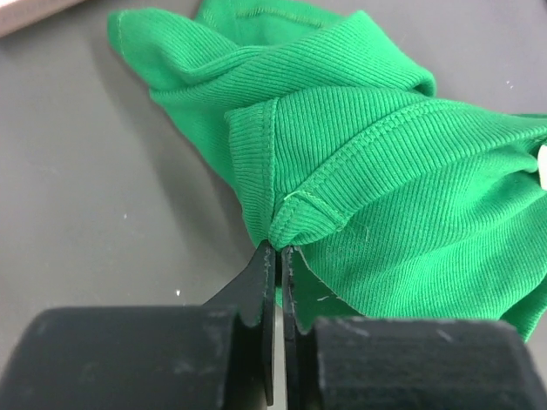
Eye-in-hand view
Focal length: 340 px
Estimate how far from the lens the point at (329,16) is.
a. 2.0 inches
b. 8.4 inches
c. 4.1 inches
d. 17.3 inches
b.
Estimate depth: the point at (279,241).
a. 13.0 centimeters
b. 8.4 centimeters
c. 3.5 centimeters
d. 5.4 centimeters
a.
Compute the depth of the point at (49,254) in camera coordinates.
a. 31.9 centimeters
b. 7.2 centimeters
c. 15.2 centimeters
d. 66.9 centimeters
c.
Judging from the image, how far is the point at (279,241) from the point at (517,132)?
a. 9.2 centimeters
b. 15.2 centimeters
a.
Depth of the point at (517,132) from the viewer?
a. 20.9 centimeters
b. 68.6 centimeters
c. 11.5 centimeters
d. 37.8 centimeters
c.
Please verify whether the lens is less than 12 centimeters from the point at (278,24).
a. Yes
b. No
b.
